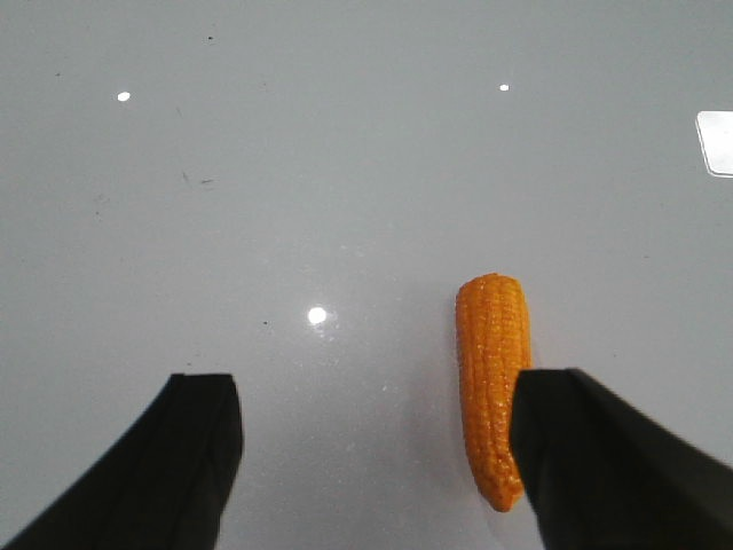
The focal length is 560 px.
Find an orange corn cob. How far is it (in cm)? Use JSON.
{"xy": [493, 315], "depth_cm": 33.2}
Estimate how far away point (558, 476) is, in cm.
8.9
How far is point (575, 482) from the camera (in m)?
0.09
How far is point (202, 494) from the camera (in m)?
0.09
